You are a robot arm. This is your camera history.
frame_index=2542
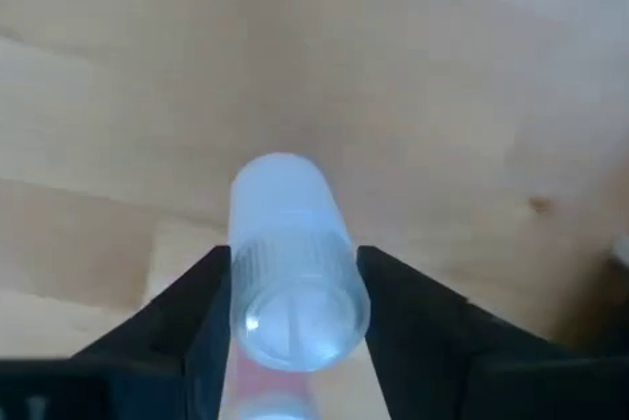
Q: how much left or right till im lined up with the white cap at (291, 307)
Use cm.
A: 0.3 left
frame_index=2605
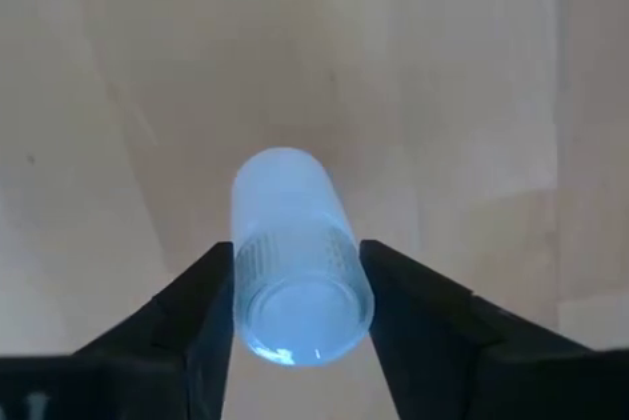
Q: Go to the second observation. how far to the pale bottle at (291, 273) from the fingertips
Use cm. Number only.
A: 1.9
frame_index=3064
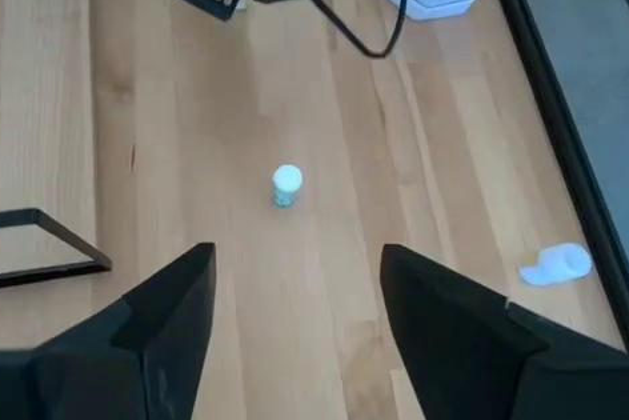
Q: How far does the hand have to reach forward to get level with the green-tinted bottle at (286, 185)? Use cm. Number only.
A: 28.7
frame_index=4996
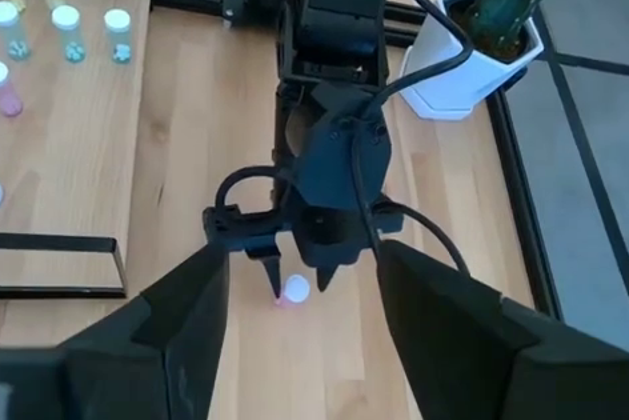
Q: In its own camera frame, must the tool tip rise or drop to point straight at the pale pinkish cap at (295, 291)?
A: down
